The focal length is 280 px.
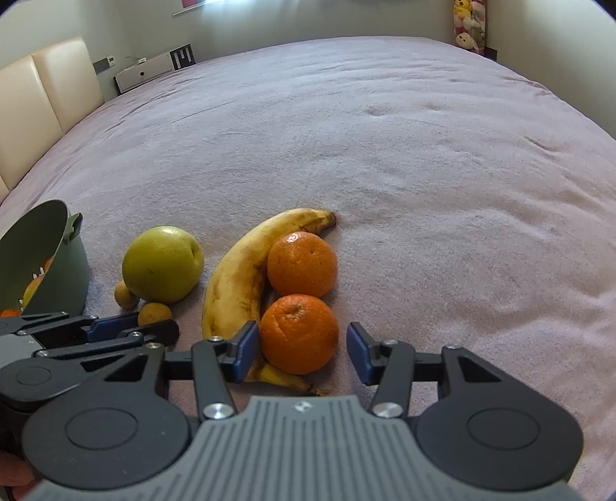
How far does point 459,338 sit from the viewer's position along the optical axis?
0.163 metres

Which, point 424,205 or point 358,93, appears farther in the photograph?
point 358,93

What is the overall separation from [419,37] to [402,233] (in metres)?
1.519

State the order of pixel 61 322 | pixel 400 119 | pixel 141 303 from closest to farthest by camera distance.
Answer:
1. pixel 61 322
2. pixel 141 303
3. pixel 400 119

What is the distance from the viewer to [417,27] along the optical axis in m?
1.566

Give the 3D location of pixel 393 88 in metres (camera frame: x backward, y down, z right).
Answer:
(-0.472, -0.332, 0.175)

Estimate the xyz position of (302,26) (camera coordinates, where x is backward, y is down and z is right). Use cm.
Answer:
(-160.9, -171.9, -1.0)

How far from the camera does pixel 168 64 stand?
1426mm

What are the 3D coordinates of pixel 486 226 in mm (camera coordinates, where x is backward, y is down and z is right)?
(-215, -29, 159)

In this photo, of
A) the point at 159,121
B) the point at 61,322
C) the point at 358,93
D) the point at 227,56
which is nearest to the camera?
the point at 61,322

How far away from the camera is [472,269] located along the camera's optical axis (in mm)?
192

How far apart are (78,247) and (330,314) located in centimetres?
25.2

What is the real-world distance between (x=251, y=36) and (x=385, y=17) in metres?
1.020

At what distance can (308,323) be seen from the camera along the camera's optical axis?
0.153m

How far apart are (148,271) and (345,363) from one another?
15.2cm

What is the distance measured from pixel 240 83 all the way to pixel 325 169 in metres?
0.560

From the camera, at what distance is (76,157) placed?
2.004ft

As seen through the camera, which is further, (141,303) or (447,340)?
(141,303)

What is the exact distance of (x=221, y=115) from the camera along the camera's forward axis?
49.7 centimetres

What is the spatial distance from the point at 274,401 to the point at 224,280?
138 millimetres

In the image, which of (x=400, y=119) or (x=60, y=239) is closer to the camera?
(x=60, y=239)

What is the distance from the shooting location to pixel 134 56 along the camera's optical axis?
5.231 feet

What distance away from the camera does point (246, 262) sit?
0.199 meters
